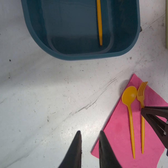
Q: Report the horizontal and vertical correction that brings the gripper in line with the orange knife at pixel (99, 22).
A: 2.0cm to the right and 10.5cm up, then it's aligned.
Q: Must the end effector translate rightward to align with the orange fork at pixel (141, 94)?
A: yes
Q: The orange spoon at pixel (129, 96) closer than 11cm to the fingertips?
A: no
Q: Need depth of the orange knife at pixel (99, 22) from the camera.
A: Roughly 19.5cm from the viewpoint.
